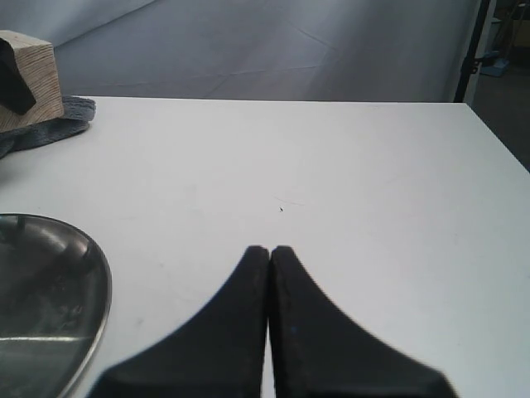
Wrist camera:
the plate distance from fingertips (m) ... 0.274
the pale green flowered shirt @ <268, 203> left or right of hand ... Pale green flowered shirt not visible.
